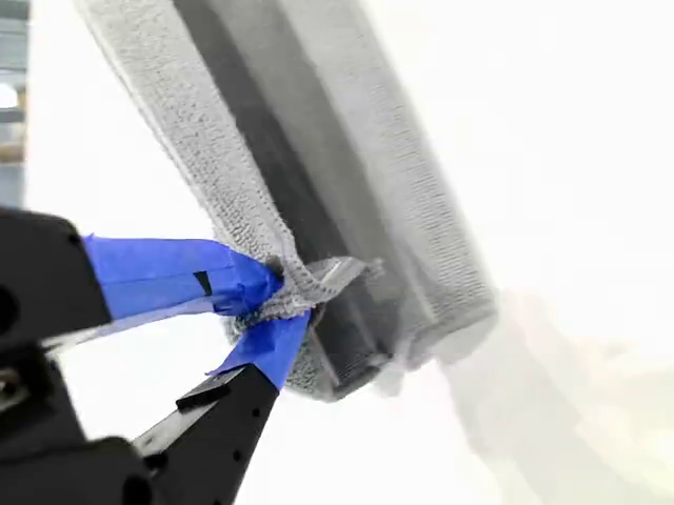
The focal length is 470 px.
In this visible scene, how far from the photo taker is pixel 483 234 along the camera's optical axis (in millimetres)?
161

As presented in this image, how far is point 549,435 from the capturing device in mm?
147

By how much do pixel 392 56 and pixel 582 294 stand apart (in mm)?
105

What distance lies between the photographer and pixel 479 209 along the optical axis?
16.2 cm

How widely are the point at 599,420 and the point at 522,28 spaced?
0.395ft

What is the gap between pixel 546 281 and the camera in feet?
0.490

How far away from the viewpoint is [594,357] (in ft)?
0.460

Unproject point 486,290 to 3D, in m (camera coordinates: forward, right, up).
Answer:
(0.160, 0.049, -0.013)

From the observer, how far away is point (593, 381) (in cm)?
14.0

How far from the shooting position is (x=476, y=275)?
160 mm

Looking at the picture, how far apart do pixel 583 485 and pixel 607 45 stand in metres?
0.127

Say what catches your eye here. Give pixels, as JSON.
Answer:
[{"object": "towel", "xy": [348, 189]}]

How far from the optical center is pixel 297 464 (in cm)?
23.6

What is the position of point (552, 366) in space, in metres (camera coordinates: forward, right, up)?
(0.148, 0.066, -0.036)
